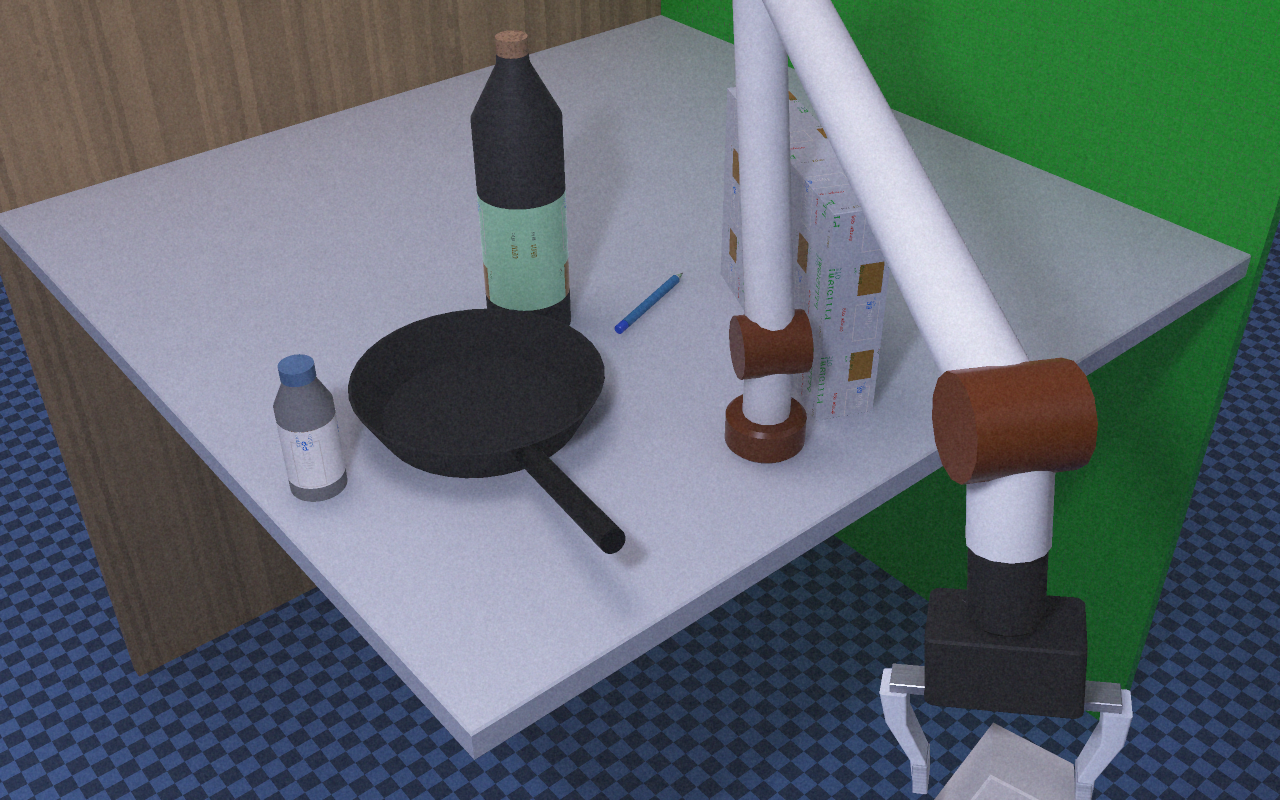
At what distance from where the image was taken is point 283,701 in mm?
2016

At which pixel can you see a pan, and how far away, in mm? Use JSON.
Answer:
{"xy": [486, 400], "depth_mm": 1264}

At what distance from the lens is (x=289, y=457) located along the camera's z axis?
112.5cm

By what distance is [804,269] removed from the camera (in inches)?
47.31

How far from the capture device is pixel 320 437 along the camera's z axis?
3.653ft

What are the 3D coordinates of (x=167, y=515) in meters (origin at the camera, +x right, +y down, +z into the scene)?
(-0.708, 0.173, 1.953)

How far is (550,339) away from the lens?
4.280ft

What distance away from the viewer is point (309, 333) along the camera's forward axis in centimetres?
136.9

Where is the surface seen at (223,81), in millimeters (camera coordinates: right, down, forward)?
(-543, -415, 1700)

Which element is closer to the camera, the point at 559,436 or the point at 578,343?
the point at 559,436

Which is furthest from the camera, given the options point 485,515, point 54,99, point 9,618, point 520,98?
point 9,618

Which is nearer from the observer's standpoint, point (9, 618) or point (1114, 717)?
point (1114, 717)

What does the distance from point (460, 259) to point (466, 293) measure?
7.6 centimetres

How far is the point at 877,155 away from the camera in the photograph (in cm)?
78.2

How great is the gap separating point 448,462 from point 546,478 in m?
0.105

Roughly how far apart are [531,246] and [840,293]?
0.317 meters

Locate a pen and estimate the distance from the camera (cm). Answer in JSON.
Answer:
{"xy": [647, 303], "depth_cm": 139.6}

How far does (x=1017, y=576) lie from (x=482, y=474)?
23.74 inches

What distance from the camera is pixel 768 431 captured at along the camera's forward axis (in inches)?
46.08
